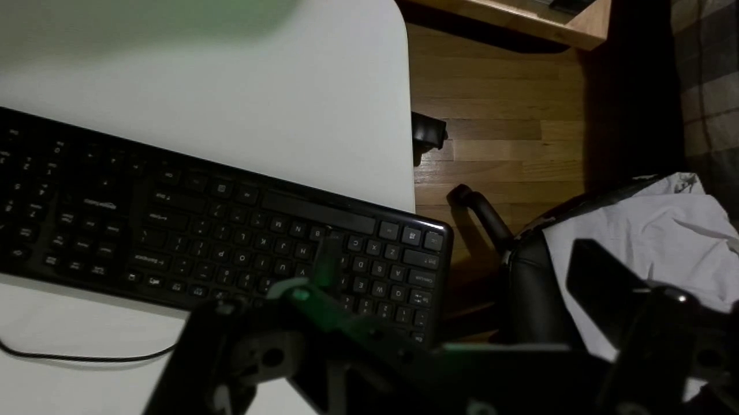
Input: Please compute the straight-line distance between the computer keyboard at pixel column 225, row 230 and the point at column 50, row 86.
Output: Roughly 21.1cm.
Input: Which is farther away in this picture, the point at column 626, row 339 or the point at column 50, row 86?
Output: The point at column 50, row 86 is the more distant one.
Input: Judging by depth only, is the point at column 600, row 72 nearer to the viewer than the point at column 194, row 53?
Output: no
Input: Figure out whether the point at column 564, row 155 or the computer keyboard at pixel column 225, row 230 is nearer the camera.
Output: The closer one is the computer keyboard at pixel column 225, row 230.
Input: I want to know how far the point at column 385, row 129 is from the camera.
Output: It's roughly 44.8cm from the lens.
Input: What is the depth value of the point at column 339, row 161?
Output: I'd estimate 43.7cm.
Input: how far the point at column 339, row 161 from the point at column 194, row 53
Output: Just about 17.7cm.
